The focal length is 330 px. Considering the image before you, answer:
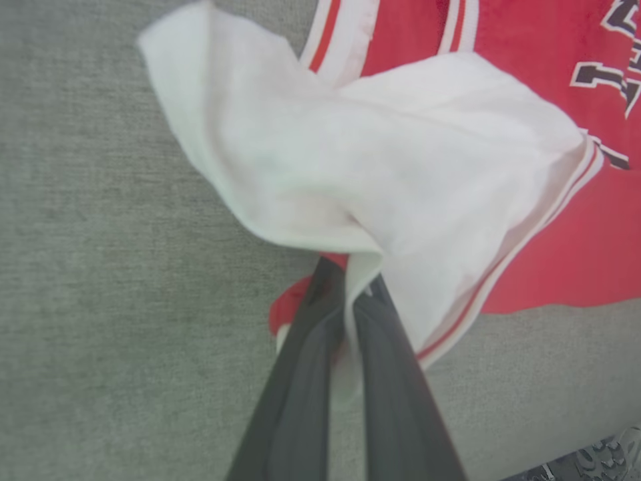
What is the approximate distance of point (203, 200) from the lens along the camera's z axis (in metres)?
0.119

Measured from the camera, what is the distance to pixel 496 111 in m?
0.133

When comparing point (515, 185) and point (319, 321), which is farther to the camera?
point (515, 185)

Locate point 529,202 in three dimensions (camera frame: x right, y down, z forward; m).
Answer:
(0.097, -0.018, 0.141)

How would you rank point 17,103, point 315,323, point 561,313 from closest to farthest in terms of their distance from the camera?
point 315,323 < point 17,103 < point 561,313

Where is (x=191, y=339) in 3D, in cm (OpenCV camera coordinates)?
(-4.5, 3.5, 12.3)

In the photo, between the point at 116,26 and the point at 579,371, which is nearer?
the point at 116,26

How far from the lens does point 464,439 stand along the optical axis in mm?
163

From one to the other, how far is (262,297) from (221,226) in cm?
3.0

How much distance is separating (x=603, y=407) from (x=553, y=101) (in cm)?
20.2

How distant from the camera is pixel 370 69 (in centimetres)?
12.6

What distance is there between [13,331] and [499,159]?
188mm

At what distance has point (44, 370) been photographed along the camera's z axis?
114mm

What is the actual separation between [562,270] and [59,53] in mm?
231

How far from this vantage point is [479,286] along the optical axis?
140mm

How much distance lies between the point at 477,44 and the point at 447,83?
0.025 meters

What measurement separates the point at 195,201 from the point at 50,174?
0.043 m

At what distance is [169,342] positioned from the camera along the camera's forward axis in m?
0.121

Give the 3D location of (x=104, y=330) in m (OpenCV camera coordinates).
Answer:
(-0.071, 0.030, 0.116)

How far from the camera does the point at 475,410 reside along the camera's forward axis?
0.529ft

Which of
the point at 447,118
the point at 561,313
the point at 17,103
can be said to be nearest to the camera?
the point at 17,103

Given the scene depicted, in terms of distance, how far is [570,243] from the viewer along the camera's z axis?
0.158m

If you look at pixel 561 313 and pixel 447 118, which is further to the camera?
pixel 561 313
